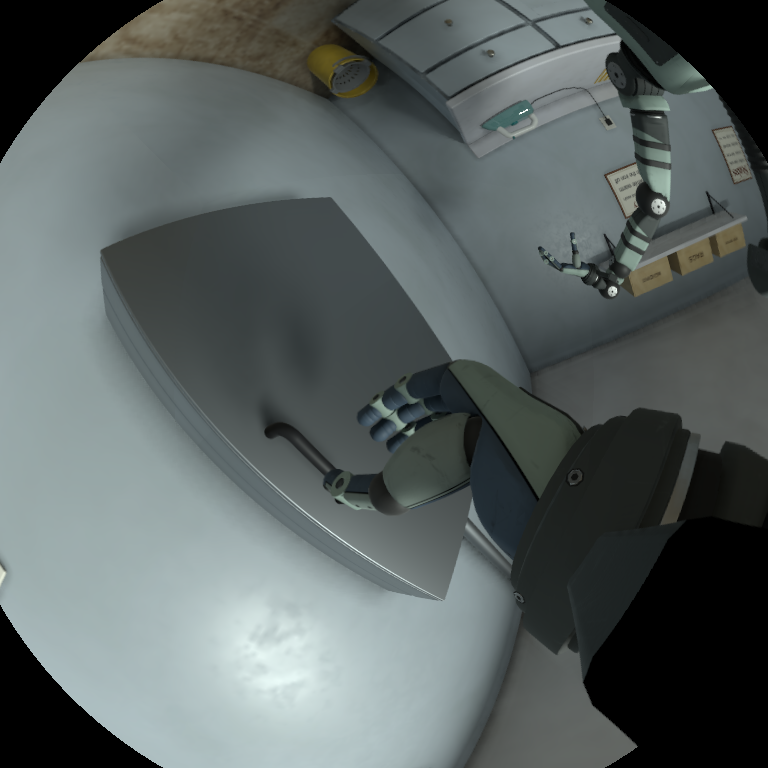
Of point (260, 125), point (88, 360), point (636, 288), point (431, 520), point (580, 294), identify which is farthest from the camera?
point (580, 294)

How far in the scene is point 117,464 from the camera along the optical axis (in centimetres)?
14.5

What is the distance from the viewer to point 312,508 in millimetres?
187

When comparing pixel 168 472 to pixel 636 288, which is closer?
pixel 168 472

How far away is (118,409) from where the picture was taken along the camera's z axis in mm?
160

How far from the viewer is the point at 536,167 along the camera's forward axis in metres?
0.949

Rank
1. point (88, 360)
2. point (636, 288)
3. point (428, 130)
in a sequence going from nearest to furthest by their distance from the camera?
point (88, 360)
point (636, 288)
point (428, 130)

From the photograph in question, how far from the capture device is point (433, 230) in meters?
1.123

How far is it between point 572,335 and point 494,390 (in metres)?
1.834

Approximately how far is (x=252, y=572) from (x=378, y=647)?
0.232 m

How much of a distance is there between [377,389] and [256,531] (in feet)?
0.668

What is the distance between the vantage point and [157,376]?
0.516 feet

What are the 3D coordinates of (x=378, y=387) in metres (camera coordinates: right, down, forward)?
(-0.006, 0.004, 0.293)

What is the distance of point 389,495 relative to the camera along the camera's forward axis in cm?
8.9

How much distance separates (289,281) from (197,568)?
29.9cm

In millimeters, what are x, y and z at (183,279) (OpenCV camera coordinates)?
(-160, -83, 159)

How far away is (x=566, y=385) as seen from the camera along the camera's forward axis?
137.0cm

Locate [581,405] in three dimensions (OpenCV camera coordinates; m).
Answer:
(1.076, 0.117, 1.176)

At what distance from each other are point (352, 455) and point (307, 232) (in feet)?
0.886

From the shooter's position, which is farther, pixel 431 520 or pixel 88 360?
pixel 431 520

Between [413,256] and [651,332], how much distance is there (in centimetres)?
162.9

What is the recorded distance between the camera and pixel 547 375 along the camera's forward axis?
1567 millimetres

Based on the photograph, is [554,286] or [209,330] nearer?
[209,330]
